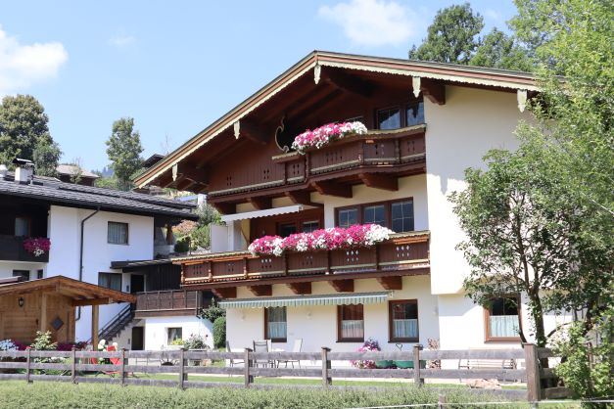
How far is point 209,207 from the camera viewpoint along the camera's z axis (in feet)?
187

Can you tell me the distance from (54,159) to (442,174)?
52461mm

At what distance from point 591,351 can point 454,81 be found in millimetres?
10620

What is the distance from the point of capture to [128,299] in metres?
26.6

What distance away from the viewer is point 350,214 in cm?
2620

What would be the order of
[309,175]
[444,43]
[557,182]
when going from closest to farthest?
1. [557,182]
2. [309,175]
3. [444,43]

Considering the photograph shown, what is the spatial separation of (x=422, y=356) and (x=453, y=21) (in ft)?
155

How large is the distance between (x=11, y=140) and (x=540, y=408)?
62.9 metres

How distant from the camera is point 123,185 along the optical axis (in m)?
76.4

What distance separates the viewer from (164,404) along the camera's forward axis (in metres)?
15.5

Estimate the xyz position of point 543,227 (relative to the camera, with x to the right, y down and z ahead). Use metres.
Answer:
(4.19, 0.41, 14.30)

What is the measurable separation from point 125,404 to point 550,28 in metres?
11.6

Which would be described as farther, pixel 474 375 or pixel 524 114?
pixel 524 114

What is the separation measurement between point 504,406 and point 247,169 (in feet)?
56.6

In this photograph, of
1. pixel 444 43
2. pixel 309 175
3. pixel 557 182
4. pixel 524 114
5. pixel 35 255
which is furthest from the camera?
pixel 444 43

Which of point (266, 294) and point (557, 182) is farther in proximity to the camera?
point (266, 294)

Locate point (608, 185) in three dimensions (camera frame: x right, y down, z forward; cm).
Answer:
(477, -30, 1273)

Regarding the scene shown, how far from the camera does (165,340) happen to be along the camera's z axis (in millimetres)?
37750

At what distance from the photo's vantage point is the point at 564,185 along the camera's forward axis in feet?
43.7

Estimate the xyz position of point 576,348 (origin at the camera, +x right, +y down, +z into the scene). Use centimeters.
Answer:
(431, 231, 1288)

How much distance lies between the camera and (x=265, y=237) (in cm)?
2659

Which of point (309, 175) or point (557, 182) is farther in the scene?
point (309, 175)

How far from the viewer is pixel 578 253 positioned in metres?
14.2
